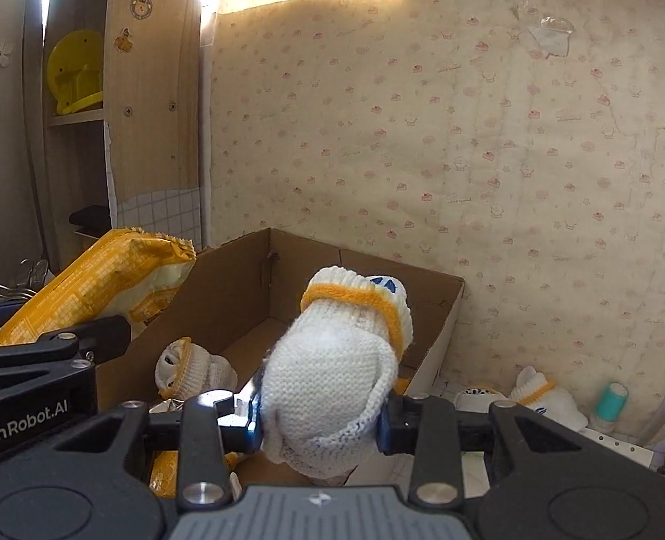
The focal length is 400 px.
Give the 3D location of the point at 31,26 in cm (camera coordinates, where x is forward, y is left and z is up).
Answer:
(34.6, 40.7, 34.0)

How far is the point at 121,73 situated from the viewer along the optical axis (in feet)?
1.11

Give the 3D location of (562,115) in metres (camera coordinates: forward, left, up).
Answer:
(0.264, -0.185, 0.126)

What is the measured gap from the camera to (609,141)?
9.87 inches

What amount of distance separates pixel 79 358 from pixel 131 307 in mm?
55

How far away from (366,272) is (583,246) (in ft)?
0.69

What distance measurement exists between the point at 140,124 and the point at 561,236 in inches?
17.13

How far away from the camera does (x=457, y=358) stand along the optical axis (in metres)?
0.39

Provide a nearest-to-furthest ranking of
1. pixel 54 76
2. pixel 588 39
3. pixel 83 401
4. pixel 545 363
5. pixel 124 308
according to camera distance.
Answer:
pixel 83 401 < pixel 124 308 < pixel 588 39 < pixel 545 363 < pixel 54 76

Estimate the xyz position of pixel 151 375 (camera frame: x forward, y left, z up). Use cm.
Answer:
(32.5, 16.4, -9.4)

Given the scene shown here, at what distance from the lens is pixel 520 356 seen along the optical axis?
35.7 cm

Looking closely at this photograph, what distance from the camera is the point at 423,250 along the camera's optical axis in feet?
1.22

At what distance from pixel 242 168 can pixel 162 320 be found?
204mm

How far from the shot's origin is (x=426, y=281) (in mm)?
372

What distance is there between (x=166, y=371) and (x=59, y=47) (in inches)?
17.90

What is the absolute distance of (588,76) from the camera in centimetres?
24.1

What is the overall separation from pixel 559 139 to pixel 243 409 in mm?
307

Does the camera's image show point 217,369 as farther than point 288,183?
No

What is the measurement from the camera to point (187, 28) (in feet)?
1.28

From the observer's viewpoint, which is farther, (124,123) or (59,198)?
(59,198)

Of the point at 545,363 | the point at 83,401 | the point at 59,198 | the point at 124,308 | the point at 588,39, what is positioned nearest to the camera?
the point at 83,401

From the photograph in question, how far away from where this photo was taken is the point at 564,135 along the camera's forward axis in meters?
0.27
